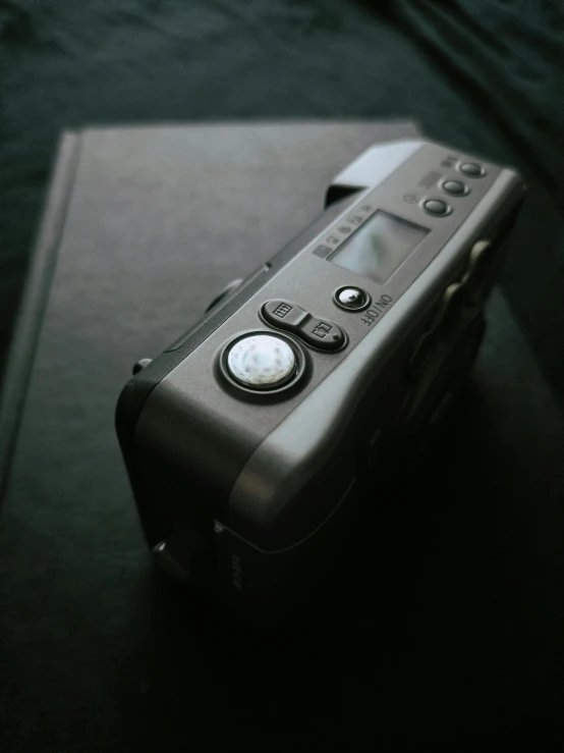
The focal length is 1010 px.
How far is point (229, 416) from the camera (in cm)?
17.1
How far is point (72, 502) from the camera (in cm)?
23.4
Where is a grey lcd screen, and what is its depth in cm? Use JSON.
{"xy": [380, 247], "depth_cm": 20.3}
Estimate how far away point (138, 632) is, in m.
0.215
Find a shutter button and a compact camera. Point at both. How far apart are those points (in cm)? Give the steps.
Shutter button: pixel (262, 362), depth ≈ 17.6 cm
Compact camera: pixel (316, 373), depth ≈ 17.8 cm
Offset in the image plane ≈ 1.0 cm
Depth offset = 17.8 - 17.6 = 0.2 cm
Straight-line distance = √(offset in the image plane² + depth offset²) = √(1.0² + 0.2²) = 1.0 cm
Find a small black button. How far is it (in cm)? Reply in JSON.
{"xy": [304, 325], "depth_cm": 18.3}
